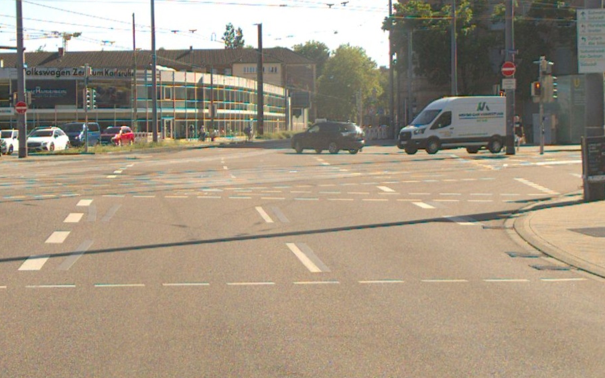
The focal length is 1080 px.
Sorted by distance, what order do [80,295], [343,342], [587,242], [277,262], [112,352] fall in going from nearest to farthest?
[112,352]
[343,342]
[80,295]
[277,262]
[587,242]

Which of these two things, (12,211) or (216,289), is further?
(12,211)

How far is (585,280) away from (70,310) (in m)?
5.70

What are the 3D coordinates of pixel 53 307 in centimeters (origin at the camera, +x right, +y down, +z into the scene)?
(-220, 101, 948)

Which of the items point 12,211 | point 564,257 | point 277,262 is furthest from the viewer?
point 12,211

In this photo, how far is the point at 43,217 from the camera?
18.2 m

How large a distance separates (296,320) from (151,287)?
221cm

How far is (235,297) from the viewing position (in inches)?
403

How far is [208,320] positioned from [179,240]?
6539mm

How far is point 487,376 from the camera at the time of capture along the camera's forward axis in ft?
23.5

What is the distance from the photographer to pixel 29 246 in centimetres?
1434

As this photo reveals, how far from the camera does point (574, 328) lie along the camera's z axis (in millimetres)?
9035

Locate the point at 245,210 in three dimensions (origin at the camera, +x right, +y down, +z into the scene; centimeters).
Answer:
(-105, 39, 2004)

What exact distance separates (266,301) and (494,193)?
51.2ft

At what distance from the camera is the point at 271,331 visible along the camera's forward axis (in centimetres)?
853

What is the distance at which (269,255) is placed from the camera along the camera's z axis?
1370cm

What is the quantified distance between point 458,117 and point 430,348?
153 ft

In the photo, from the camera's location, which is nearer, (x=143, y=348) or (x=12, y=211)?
(x=143, y=348)

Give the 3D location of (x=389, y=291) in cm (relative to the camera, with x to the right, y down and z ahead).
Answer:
(85, 96, 1097)

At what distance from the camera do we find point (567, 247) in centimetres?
1501

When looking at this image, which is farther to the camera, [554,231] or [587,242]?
[554,231]

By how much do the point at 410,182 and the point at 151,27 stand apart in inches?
1978

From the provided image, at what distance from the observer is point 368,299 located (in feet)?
33.7
